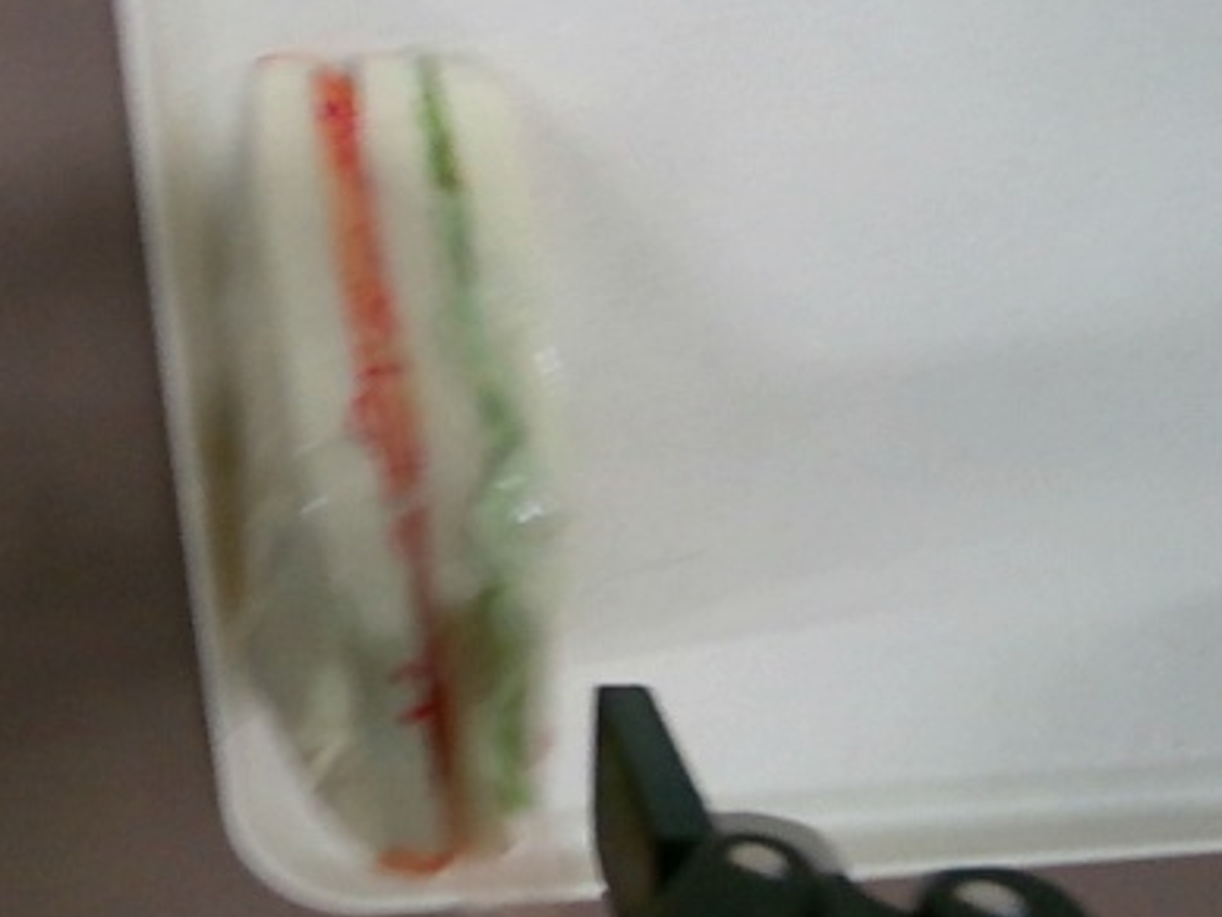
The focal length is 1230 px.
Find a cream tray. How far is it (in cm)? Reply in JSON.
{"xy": [933, 171], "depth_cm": 26.4}
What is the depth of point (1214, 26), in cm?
25.7
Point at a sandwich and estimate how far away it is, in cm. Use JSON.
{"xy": [382, 483], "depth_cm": 20.3}
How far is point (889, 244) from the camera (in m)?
0.268
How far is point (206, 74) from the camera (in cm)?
25.0
